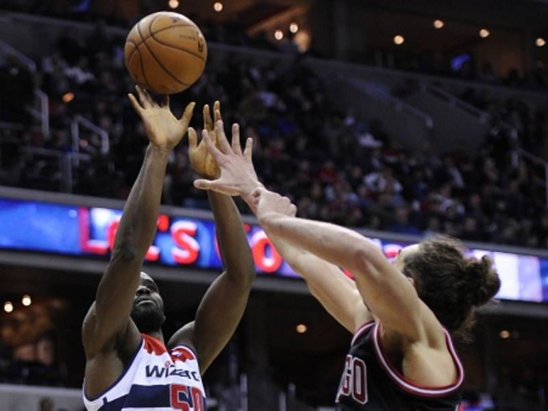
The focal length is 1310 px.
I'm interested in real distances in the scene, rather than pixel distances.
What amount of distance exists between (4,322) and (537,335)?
10.5 metres

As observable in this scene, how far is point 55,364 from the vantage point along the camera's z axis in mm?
19266

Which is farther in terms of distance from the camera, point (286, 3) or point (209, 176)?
point (286, 3)

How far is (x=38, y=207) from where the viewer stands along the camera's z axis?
16.1m

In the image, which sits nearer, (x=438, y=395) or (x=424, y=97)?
(x=438, y=395)

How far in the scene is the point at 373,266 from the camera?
384 centimetres

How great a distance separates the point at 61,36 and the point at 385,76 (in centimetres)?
826

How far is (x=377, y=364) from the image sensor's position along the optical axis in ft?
13.3

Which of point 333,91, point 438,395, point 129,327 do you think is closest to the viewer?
point 438,395

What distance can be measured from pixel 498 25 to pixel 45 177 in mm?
17820

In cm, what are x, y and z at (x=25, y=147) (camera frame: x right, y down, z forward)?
(-312, -73, 1644)

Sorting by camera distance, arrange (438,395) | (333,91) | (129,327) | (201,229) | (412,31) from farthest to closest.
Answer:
(412,31), (333,91), (201,229), (129,327), (438,395)

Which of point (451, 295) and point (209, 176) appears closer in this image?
point (451, 295)

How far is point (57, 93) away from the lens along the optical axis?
64.3 ft

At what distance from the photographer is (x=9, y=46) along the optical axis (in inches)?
876

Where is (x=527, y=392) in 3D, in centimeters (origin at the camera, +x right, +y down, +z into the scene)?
(425, 313, 2195)

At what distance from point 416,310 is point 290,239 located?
44 centimetres

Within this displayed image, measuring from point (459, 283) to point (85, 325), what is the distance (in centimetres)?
154

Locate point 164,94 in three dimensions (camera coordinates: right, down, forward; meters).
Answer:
(-0.45, -0.45, 5.33)

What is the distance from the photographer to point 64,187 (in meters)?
16.5

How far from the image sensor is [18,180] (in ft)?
53.1

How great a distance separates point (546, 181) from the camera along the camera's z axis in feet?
79.2

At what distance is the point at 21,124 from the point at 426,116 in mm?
10883
